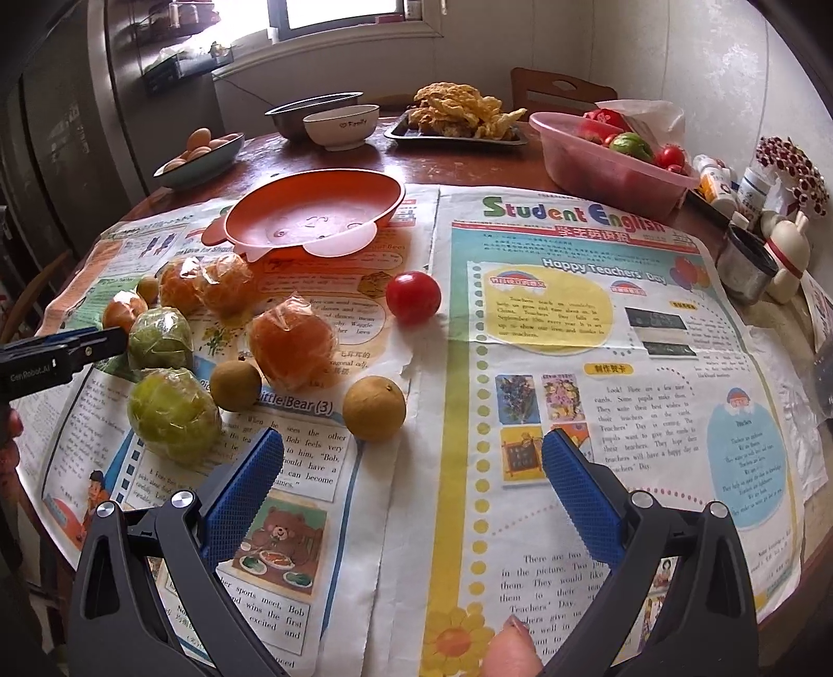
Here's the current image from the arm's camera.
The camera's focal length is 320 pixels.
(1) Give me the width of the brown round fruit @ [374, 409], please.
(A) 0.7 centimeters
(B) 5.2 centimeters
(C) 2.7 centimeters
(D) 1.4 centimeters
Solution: C
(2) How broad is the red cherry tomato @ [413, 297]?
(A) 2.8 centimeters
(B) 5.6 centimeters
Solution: A
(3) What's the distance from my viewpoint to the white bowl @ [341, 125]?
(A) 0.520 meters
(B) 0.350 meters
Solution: B
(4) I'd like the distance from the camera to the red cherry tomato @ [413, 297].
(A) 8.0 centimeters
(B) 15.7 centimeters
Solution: B
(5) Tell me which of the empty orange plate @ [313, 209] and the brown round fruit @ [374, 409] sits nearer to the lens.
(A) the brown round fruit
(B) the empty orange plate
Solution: A
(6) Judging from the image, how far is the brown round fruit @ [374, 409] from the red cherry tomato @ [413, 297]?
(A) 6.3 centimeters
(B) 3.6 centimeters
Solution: A
